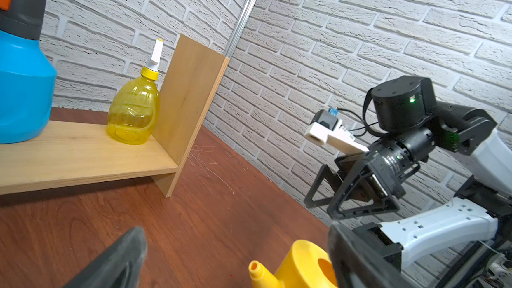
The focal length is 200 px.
To line the gripper up with the blue pressure sprayer at (7, 69) in its own frame, it must move 4 cm up.
To grasp the blue pressure sprayer at (7, 69), the jaws have to slide left.
The left-right offset of the yellow spray bottle at (134, 108) with respect to the end effector is 18 cm left.
The forward offset of the yellow spray bottle at (134, 108) from the gripper's fingertips along the tool axis is 26 cm.
